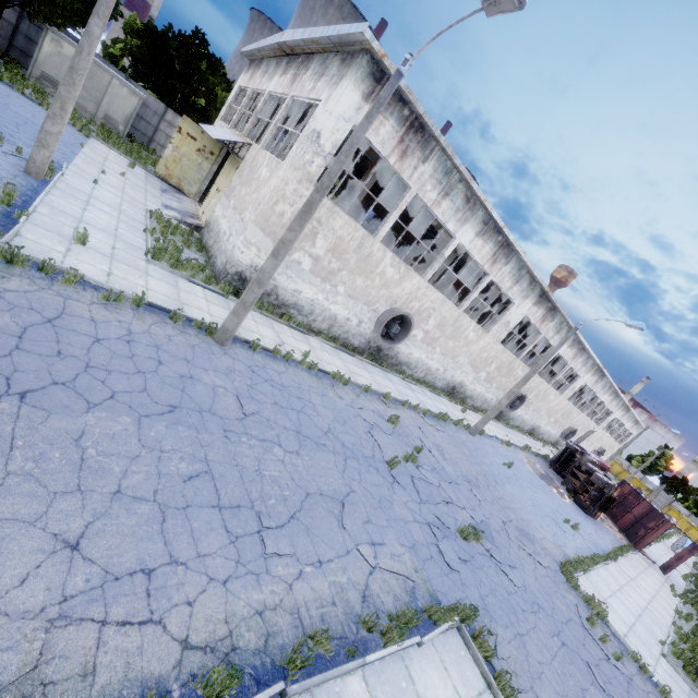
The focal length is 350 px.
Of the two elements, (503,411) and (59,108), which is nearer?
(59,108)

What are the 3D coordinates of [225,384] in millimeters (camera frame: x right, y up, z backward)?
(-3195, -915, -9008)

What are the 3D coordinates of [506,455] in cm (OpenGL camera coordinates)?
(1051, -709, -2327)

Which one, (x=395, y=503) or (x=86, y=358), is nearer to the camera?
(x=86, y=358)

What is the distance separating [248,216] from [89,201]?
18.4 ft

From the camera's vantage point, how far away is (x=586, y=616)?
38.0 feet

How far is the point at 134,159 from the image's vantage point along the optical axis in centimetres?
2202

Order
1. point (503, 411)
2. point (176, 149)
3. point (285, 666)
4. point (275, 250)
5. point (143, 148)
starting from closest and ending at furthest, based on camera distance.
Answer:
point (285, 666) → point (275, 250) → point (176, 149) → point (143, 148) → point (503, 411)

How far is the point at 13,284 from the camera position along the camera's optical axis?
7.08m

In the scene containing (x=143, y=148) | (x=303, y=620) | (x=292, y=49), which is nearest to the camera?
(x=303, y=620)

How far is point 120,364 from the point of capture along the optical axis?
718 centimetres

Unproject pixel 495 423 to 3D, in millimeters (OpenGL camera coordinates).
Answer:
(12800, -6519, -30453)

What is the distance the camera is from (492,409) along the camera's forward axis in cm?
2108

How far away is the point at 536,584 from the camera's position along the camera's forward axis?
11.2 m

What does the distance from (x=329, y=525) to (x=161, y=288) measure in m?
8.67

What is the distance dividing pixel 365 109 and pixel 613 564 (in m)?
25.1

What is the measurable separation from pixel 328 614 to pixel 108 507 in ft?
12.4

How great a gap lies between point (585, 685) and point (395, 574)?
6.02m

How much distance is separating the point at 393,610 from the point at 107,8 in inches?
673

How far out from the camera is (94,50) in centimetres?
1050

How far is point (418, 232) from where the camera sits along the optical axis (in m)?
39.1

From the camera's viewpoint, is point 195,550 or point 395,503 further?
point 395,503

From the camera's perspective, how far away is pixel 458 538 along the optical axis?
33.9 feet
